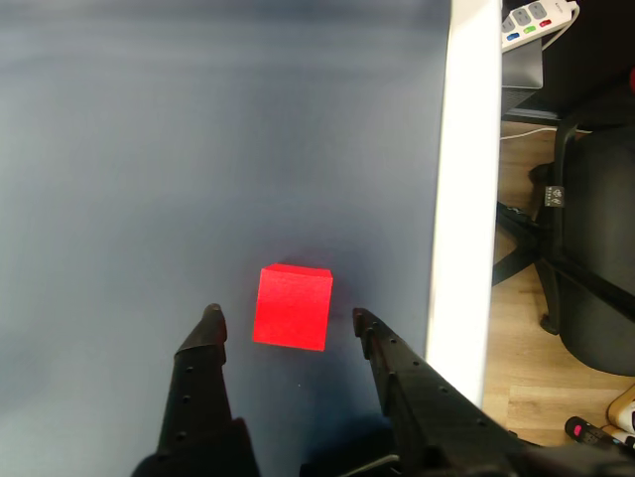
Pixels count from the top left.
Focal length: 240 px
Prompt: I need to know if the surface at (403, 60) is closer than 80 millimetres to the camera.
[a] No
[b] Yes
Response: a

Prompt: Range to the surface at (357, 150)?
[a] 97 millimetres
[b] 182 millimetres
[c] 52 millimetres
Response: b

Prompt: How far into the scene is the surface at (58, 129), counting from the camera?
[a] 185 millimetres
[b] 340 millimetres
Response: a

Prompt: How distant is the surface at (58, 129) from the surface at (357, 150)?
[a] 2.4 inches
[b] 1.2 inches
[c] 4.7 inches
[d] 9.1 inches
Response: d

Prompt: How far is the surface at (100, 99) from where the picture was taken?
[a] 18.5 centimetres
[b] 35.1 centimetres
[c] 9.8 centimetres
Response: a

